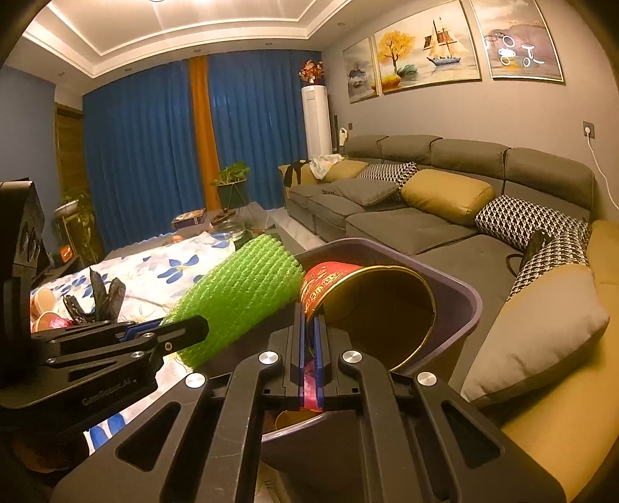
Is the surface at (x=235, y=117) nearer than 1 m to the camera or not? True or false?
Answer: false
Is the red paper cup at (x=371, y=306) nearer than 0.07 m to the camera or not? True or false?
Answer: false
Is the surface at (x=487, y=344) nearer than 0.2 m to the camera or not? True or false?
Answer: false
